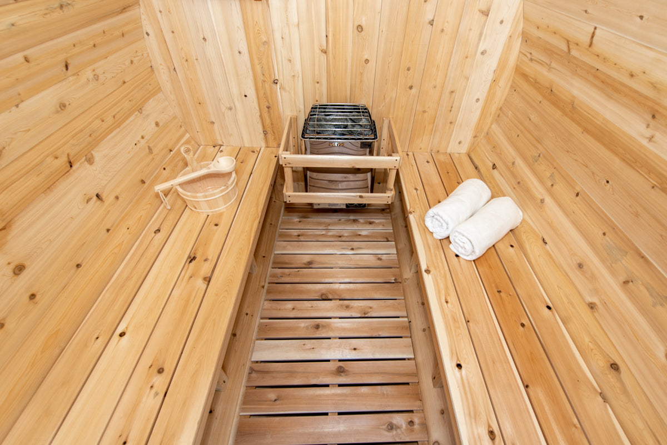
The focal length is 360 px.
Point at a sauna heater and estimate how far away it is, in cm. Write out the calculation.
Pixel: (339, 140)
Endpoints: (338, 103), (339, 206)
Span in pixels = √((339 − 338)² + (206 − 103)²) = 103 px
Real span ≈ 51.8 cm
Depth = focal length × real span ÷ span in pixels = 360 × 51.8 ÷ 103 = 181.0 cm
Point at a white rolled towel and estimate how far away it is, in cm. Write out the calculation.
Pixel: (484, 228)
Endpoints: (454, 251), (516, 204)
Span in pixels = √((516 − 454)² + (251 − 204)²) = 78 px
Real span ≈ 32.1 cm
Depth = focal length × real span ÷ span in pixels = 360 × 32.1 ÷ 78 = 148.2 cm
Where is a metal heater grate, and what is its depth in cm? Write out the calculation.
Pixel: (339, 123)
Endpoints: (304, 123), (374, 123)
Span in pixels = 374 − 304 = 70 px
Real span ≈ 35.0 cm
Depth = focal length × real span ÷ span in pixels = 360 × 35.0 ÷ 70 = 180.0 cm
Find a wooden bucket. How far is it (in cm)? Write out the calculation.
Pixel: (208, 190)
Endpoints: (177, 190), (237, 190)
Span in pixels = 237 − 177 = 60 px
Real span ≈ 27.4 cm
Depth = focal length × real span ÷ span in pixels = 360 × 27.4 ÷ 60 = 164.4 cm
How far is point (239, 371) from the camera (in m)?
1.608
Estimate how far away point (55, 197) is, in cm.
125.8
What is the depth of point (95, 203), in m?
1.411
